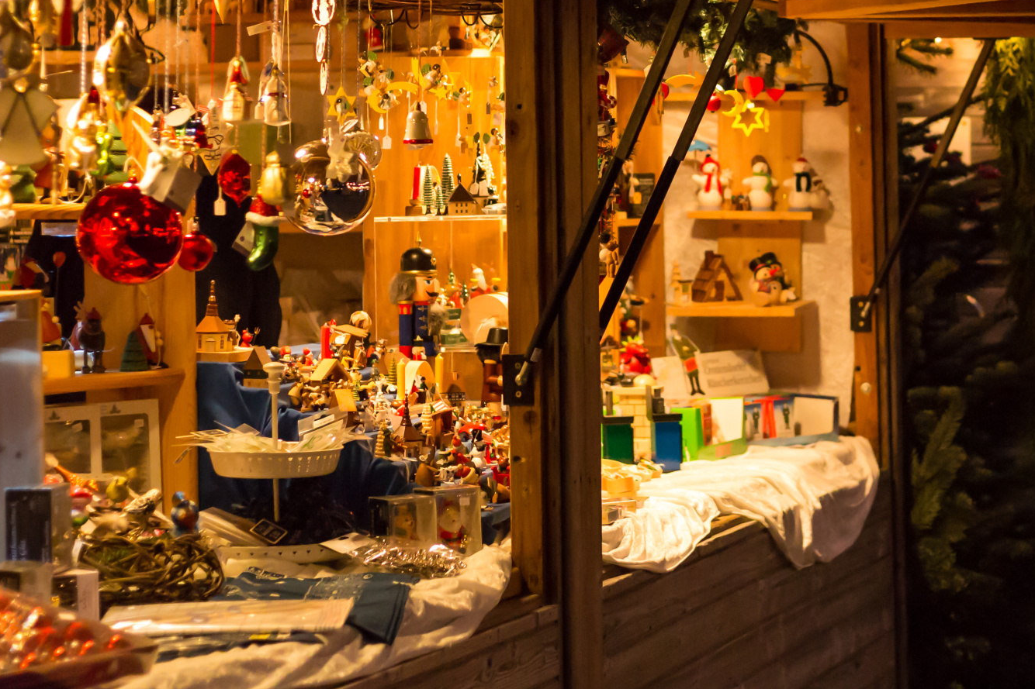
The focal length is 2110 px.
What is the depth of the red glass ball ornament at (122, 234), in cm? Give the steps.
Opposite edges: (76, 234), (182, 234)
Actual size ≈ 23.0 cm
Size in the image = 182 − 76 = 106 px
Depth = focal length × actual size / size in the image = 2110 × 23.0 / 106 = 457.8 cm
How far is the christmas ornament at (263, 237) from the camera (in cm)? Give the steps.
Opposite edges: (257, 195), (257, 271)
Actual size ≈ 18.3 cm
Size in the image = 271 − 195 = 76 px
Depth = focal length × actual size / size in the image = 2110 × 18.3 / 76 = 508.1 cm
